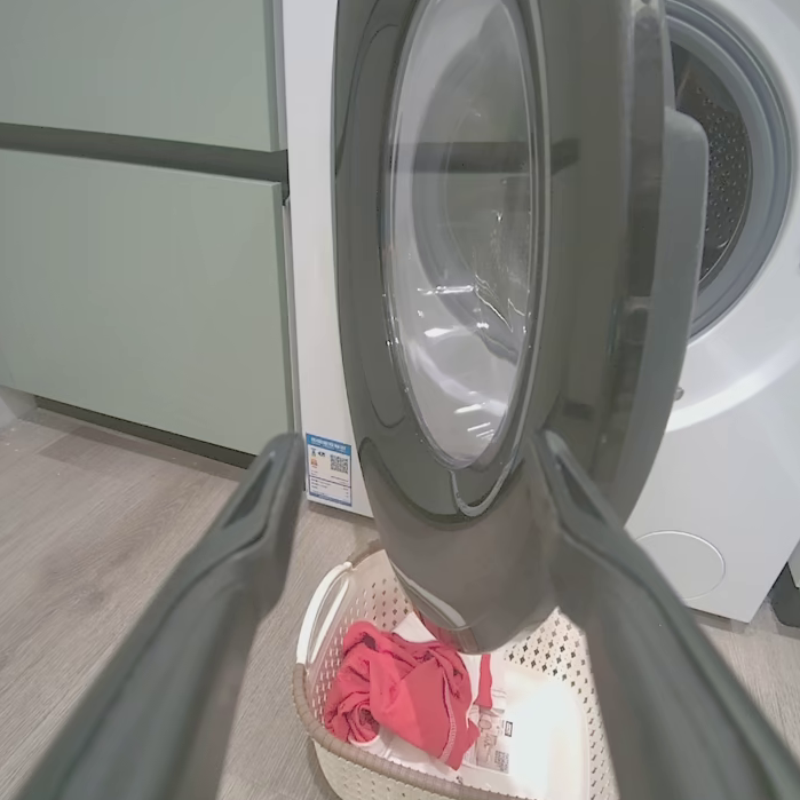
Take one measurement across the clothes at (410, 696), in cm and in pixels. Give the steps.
Real span ≈ 11.9 cm
Edge pixels: (336, 675), (468, 713)
Apparent span = √((468 − 336)² + (713 − 675)²) = 137 px
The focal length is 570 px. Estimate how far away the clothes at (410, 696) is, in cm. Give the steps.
Distance = focal length × real span ÷ apparent span = 570 × 11.9 ÷ 137 = 49.5 cm
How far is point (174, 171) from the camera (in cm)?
61.8
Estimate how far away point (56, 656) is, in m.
0.62
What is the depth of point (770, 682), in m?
0.64
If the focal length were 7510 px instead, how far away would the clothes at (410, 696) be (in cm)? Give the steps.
Distance = focal length × real span ÷ apparent span = 7510 × 11.9 ÷ 137 = 652.3 cm
